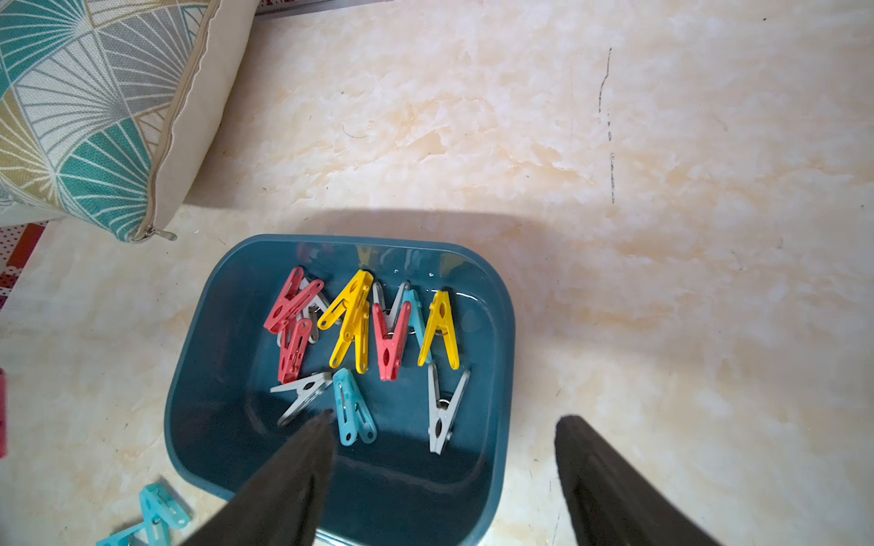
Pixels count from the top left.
Q1. Camera-to-patterned pillow at (x=95, y=59) range?
A1. about 10.0 inches

Q2. Camera-to-yellow clothespin at (x=441, y=311) range?
A2. about 9.4 inches

Q3. How should I move — left/right, up/down — so the gripper aims at the patterned pillow at (x=95, y=59)?
A3. left 11.4 inches and up 4.7 inches

Q4. For this frame, decide whether the end effector is aligned with the yellow clothespin at (x=441, y=311) to within 0.8 inches.
A4. no

